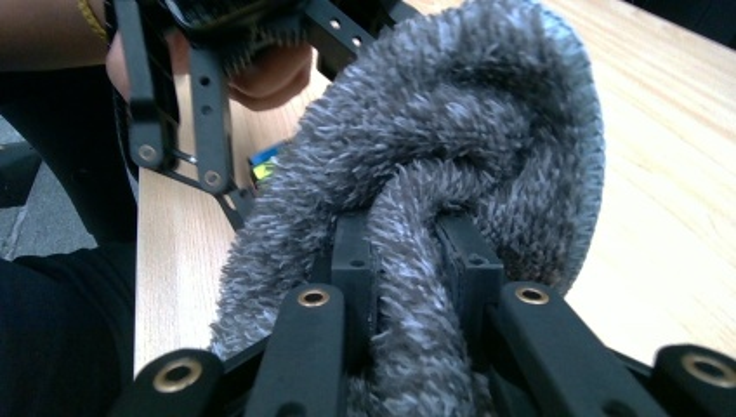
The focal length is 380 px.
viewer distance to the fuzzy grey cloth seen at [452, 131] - 0.086 m
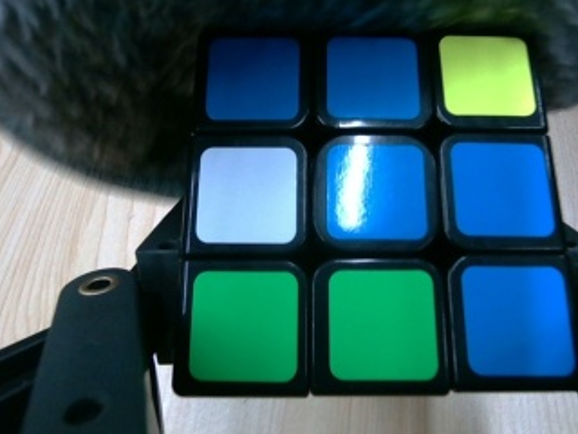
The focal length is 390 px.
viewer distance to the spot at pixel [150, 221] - 0.210 m
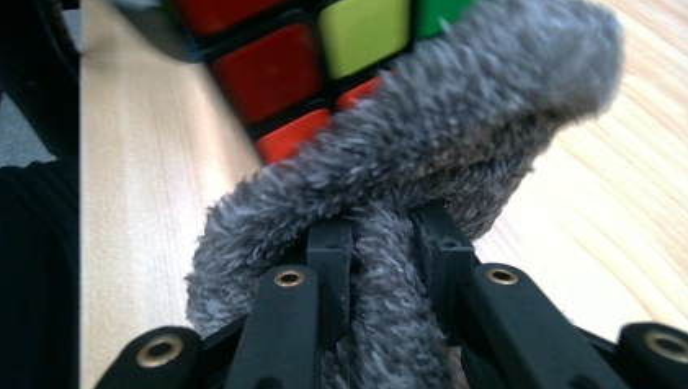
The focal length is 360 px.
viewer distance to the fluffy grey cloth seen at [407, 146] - 0.079 m
